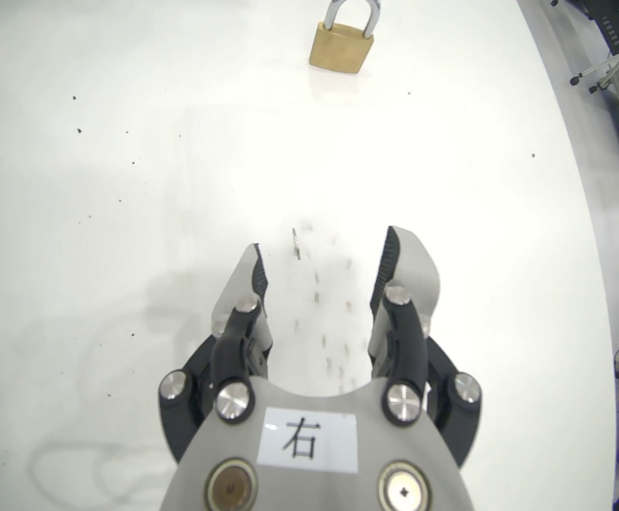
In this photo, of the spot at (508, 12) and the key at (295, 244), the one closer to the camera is the key at (295, 244).
